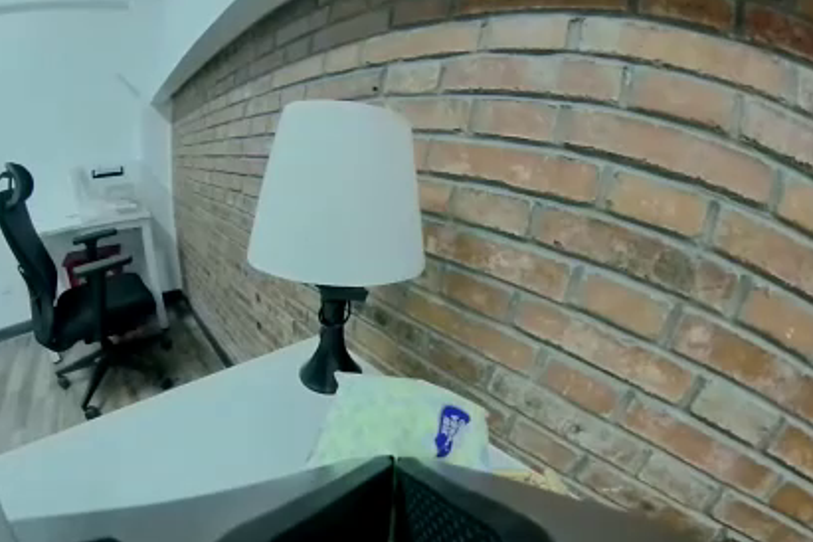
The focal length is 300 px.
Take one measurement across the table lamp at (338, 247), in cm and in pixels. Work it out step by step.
Physical span ~ 18.4 cm
Opposite edges: (254, 229), (422, 265)
Apparent span = sqrt((422 - 254)**2 + (265 - 229)**2) = 172 px
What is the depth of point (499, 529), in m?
0.06
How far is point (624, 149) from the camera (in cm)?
25.2
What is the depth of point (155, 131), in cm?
144.1
